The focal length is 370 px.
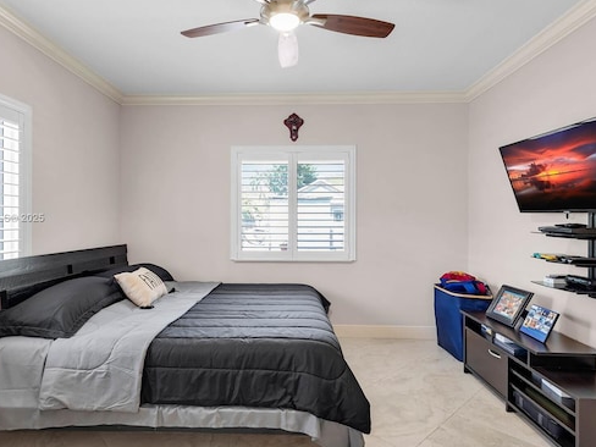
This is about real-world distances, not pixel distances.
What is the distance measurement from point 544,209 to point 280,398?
227cm

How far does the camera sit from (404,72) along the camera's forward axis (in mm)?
3554

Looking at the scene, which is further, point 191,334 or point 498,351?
point 498,351

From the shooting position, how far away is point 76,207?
10.7 ft

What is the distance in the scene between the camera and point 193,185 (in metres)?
4.15

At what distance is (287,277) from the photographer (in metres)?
4.19

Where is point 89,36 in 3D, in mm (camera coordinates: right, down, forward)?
(-1587, -1427, 2749)

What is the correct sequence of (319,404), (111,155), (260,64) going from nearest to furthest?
(319,404) → (260,64) → (111,155)

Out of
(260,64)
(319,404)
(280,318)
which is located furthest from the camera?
(260,64)

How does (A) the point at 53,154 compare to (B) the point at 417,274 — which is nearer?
(A) the point at 53,154

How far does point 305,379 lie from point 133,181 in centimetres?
313

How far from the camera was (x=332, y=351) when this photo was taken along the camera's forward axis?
211 cm

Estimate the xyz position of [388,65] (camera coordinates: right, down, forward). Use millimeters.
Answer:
(805, -1412, 3369)

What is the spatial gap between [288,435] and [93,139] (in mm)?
3143

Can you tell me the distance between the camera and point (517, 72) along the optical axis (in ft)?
10.9

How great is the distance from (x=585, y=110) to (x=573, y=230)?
85 cm

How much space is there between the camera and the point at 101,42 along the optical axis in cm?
285

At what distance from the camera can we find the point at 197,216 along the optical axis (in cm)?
416

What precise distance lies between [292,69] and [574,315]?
292 centimetres

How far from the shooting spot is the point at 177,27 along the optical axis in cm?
266

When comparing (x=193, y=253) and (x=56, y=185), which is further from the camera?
(x=193, y=253)

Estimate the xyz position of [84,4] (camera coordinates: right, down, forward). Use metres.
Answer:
(-1.39, -1.42, 2.34)

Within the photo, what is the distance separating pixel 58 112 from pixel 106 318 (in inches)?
71.5
